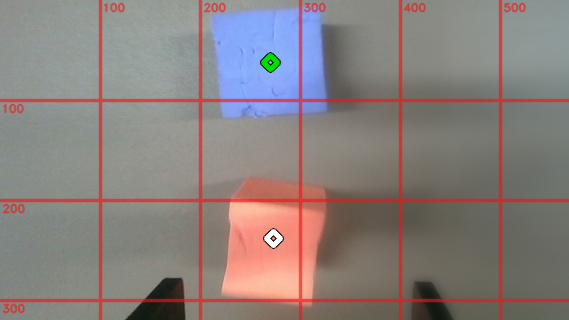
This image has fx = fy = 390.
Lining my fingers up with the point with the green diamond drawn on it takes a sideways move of 2cm to the left.
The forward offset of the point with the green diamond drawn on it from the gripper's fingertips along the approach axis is 7cm.
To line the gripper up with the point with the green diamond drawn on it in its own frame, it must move 11cm up.
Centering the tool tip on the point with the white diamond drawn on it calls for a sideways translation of 2cm to the left.
